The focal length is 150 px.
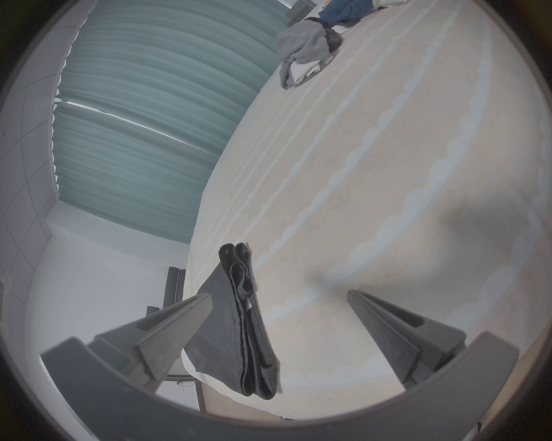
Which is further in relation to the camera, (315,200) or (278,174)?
(278,174)

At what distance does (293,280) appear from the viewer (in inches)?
6.03

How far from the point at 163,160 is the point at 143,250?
1397 mm

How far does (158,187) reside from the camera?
4.948 ft

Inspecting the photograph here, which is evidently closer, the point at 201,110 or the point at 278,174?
the point at 278,174

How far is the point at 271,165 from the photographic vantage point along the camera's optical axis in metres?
0.279

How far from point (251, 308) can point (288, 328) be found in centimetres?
6.9

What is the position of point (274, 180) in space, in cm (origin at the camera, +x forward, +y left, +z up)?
(25.0, 0.2, 6.9)

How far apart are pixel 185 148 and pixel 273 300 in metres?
1.729

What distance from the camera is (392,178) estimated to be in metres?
0.099

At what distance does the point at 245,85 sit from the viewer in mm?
1062

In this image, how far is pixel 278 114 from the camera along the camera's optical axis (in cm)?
35.2

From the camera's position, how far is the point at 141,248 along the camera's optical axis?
173.7 centimetres

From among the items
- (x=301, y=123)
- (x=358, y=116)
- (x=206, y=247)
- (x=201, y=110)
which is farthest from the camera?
(x=201, y=110)

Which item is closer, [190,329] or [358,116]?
[190,329]

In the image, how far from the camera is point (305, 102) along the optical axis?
25.2 centimetres

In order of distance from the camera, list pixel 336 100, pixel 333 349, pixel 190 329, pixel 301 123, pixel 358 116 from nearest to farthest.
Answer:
pixel 190 329 < pixel 333 349 < pixel 358 116 < pixel 336 100 < pixel 301 123

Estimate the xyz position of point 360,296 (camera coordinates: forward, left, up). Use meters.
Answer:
(0.076, -0.050, -0.044)

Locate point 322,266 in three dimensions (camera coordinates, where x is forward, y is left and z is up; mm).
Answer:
(131, -43, -42)

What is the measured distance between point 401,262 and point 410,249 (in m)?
0.011

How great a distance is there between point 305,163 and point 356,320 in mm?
187

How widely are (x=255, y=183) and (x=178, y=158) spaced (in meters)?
1.589

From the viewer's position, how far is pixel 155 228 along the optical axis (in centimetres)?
189.3
